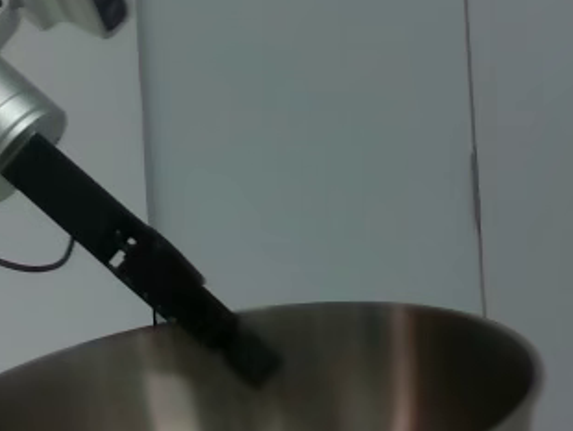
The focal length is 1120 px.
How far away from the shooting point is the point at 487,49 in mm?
717

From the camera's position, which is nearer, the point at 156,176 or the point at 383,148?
the point at 383,148

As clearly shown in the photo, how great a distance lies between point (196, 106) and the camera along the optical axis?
97.2 cm

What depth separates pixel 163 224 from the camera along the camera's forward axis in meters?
1.035

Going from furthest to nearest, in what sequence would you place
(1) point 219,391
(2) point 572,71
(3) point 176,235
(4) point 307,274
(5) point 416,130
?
(3) point 176,235 → (4) point 307,274 → (5) point 416,130 → (2) point 572,71 → (1) point 219,391

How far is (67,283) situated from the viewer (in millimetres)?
994

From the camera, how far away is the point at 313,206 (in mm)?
866

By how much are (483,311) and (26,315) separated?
421 mm

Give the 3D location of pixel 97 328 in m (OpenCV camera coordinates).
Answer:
(-0.173, 0.103, 1.012)

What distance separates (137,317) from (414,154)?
371 mm

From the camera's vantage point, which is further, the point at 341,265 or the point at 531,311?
the point at 341,265

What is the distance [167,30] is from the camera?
997mm

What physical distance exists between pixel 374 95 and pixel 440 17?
8.0 centimetres

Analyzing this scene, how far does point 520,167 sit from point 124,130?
43.2 centimetres

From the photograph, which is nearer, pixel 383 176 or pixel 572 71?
pixel 572 71

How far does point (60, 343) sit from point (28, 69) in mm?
245

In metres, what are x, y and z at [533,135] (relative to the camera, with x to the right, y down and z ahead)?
(0.149, -0.048, 0.699)

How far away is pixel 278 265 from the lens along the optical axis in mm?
905

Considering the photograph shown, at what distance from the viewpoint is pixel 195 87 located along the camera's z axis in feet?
3.180

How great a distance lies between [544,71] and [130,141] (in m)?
0.453

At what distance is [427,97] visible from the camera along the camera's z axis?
76.0cm

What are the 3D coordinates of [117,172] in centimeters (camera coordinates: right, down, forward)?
(-15.5, -3.9, 102.1)

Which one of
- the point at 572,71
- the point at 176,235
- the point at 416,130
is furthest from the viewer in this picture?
the point at 176,235
